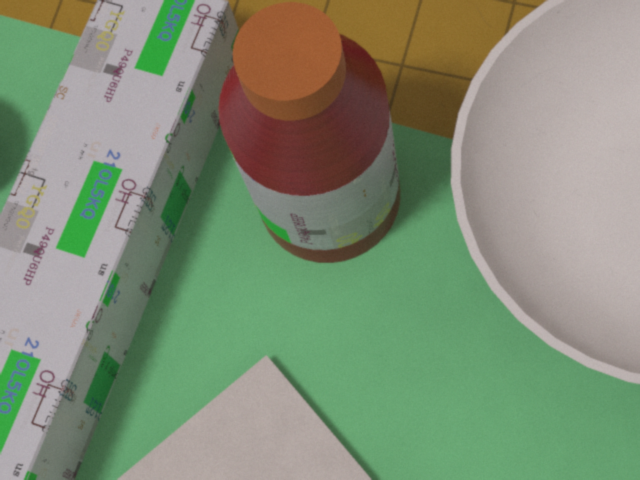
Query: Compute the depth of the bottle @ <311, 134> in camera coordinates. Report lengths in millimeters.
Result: 355 millimeters
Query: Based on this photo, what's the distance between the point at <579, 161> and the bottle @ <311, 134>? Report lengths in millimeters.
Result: 122 millimeters
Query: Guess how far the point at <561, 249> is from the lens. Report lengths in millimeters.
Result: 426 millimeters
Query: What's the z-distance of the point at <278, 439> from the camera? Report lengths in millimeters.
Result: 414 millimeters
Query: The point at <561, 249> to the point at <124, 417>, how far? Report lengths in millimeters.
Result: 159 millimeters
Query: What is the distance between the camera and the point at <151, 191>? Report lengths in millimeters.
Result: 412 millimeters
